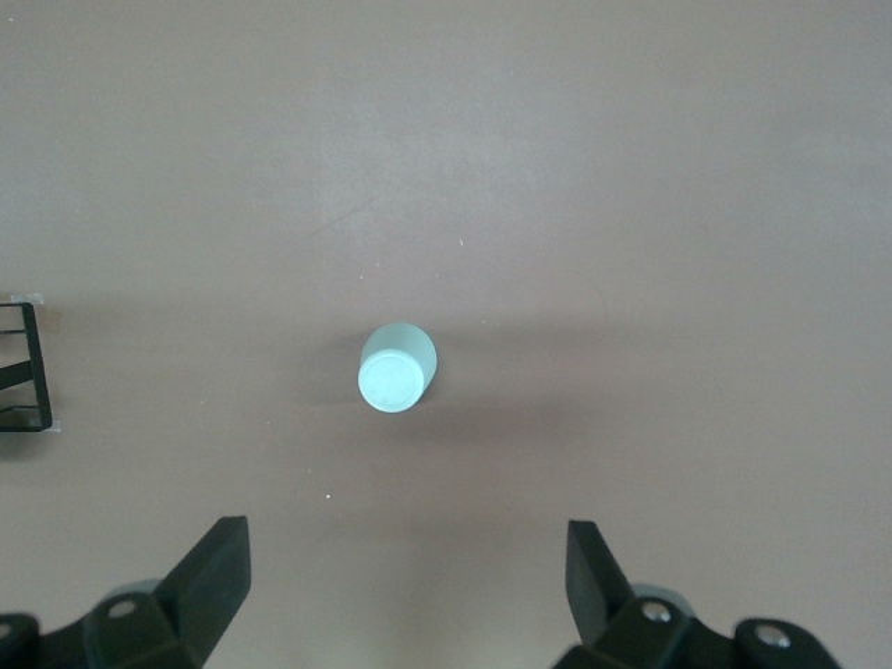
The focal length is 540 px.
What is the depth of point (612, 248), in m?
0.523
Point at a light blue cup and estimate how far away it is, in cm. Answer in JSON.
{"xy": [397, 368], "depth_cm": 45.7}
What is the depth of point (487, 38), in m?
0.487
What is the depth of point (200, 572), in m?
0.120
